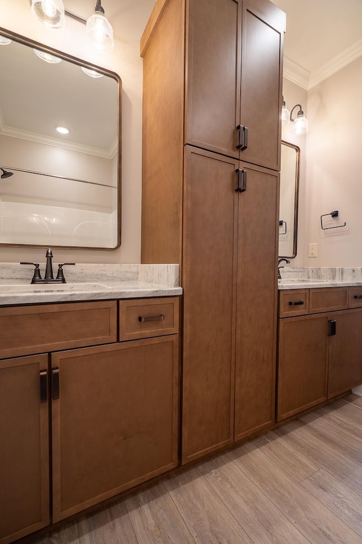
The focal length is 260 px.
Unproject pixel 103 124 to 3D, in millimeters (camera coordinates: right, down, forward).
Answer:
(-468, -890, 1552)

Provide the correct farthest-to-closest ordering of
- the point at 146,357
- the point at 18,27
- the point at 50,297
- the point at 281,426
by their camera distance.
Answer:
the point at 281,426, the point at 18,27, the point at 146,357, the point at 50,297

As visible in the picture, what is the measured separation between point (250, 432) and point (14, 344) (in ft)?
4.23

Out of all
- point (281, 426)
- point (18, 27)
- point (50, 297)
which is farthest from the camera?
point (281, 426)

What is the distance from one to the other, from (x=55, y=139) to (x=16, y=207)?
0.44m

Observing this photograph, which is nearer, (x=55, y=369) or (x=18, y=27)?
(x=55, y=369)

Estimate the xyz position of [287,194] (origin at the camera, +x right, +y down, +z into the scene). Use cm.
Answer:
(100, -73, 241)

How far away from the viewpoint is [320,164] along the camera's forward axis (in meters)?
2.44

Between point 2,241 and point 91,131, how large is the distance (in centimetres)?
80

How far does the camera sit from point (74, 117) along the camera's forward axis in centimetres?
147

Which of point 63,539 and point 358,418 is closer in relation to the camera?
point 63,539

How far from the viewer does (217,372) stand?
130 cm

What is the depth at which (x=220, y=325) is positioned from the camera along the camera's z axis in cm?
130

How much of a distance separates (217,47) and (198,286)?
1.17 meters

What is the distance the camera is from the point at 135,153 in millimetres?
1662

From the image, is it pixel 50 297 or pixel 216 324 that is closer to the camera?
pixel 50 297

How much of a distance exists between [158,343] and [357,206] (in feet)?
6.82

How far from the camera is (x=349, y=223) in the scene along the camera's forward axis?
2.21 meters

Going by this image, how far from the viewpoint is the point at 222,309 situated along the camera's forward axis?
1.30 metres

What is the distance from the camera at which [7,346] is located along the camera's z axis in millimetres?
832

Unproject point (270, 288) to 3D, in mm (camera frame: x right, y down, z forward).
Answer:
(516, 97, 1481)

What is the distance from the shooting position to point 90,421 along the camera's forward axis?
0.98 meters

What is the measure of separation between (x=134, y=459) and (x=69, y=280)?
924 millimetres
